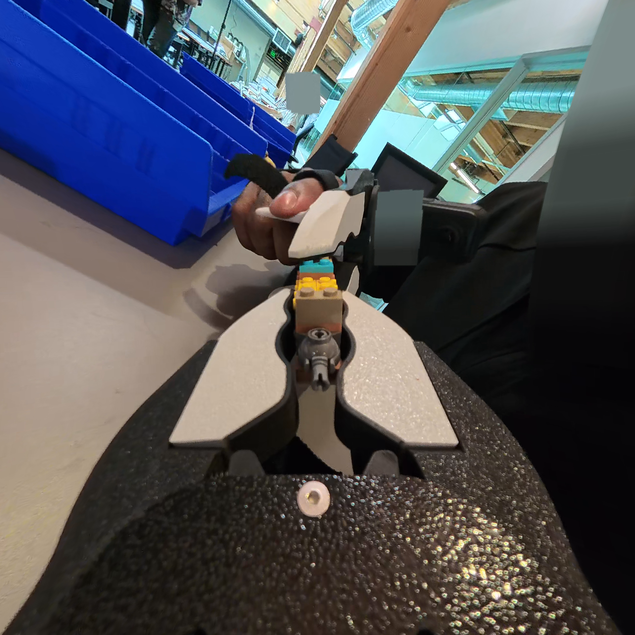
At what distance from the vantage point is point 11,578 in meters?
0.087

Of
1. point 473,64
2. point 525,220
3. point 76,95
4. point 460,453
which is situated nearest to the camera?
point 460,453

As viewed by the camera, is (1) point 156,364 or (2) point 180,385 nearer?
(2) point 180,385

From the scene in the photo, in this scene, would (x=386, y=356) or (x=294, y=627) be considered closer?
(x=294, y=627)

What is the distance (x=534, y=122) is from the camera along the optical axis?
10.712 feet

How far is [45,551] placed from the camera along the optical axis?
3.70 inches

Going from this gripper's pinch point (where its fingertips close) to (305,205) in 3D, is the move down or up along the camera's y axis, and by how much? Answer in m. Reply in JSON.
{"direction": "up", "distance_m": 0.053}

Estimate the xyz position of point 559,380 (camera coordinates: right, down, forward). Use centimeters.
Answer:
(18.6, 4.8, 20.5)

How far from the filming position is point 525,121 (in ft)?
11.012

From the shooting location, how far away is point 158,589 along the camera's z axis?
1.54 inches

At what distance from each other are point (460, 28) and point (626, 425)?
469.6 cm

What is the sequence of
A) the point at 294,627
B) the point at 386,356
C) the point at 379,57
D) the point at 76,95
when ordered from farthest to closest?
the point at 379,57 → the point at 76,95 → the point at 386,356 → the point at 294,627

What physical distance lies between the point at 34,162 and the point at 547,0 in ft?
12.797

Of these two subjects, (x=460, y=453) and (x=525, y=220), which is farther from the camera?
(x=525, y=220)

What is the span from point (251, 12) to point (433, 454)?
23.385 ft

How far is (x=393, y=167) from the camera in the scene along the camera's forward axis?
2.851 ft

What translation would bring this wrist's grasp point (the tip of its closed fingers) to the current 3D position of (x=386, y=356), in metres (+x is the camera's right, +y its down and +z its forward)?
(0.023, 0.024, -0.056)

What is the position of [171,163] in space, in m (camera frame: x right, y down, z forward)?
(-0.114, -0.120, 0.208)

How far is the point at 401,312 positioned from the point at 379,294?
0.098 metres

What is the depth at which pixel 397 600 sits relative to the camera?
1.50 inches

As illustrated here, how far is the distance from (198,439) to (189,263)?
226 mm

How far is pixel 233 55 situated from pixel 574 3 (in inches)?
197.66

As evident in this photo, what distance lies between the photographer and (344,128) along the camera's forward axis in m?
1.492

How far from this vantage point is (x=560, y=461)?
19.0cm

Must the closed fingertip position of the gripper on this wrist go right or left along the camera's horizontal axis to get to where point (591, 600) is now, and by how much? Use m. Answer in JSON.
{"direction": "right", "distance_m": 0.043}

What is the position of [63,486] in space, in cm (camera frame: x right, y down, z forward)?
(-10.3, 6.8, 10.8)

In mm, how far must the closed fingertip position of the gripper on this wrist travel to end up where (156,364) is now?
110
